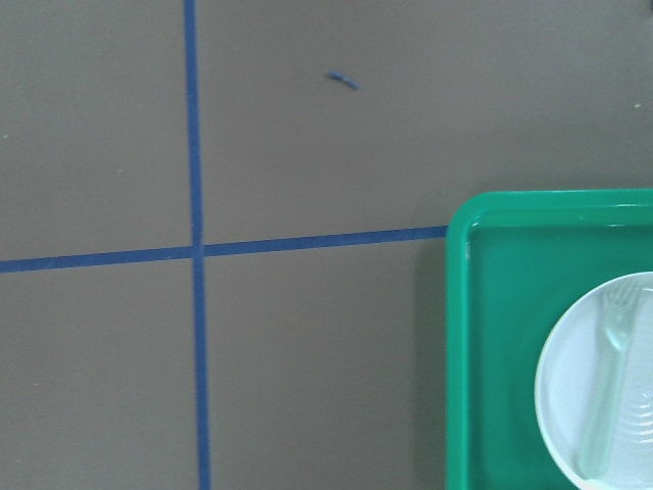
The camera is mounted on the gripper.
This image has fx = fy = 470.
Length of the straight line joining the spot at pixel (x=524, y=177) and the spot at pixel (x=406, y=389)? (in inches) 8.1 in
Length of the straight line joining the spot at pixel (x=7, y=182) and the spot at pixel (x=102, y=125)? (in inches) 3.7 in
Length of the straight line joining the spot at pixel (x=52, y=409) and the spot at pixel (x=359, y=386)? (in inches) 10.1 in
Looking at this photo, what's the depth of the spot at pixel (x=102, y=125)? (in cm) 40.6 cm
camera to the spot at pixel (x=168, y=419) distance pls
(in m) 0.392 m
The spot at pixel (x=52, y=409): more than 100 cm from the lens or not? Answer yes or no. no
